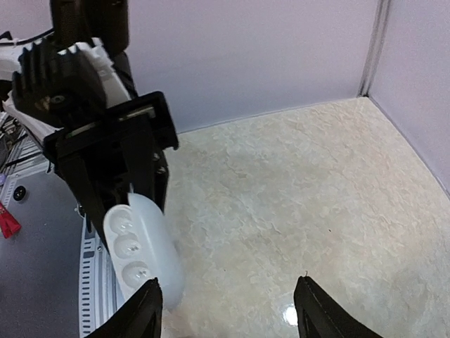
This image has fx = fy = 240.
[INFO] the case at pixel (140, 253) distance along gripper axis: 2 centimeters
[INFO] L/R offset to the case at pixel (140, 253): left by 5 centimeters
